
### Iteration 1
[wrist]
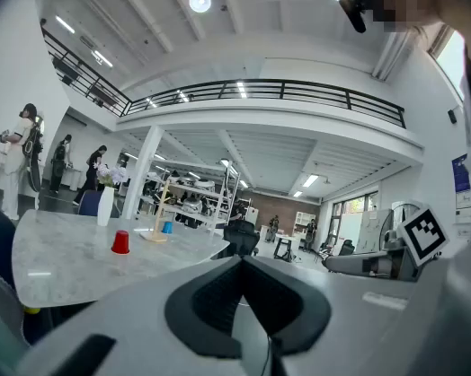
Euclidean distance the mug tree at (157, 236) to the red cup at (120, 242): 0.30 metres
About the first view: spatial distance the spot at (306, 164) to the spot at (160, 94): 4.64 metres
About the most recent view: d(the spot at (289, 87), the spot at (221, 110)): 1.43 metres

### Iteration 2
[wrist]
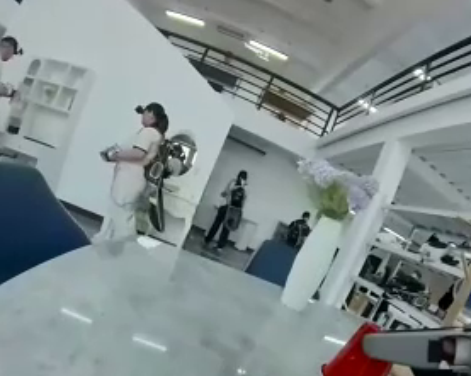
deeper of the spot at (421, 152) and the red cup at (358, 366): the spot at (421, 152)
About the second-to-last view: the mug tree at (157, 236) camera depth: 0.70 metres
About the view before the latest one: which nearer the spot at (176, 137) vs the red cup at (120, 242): the red cup at (120, 242)
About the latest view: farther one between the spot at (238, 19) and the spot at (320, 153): the spot at (238, 19)
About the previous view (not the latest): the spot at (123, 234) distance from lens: 0.42 metres
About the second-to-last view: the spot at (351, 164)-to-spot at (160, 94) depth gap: 0.77 metres
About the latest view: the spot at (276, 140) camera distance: 5.13 metres
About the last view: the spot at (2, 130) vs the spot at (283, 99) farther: the spot at (283, 99)
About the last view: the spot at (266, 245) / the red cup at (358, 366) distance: 1.06 metres
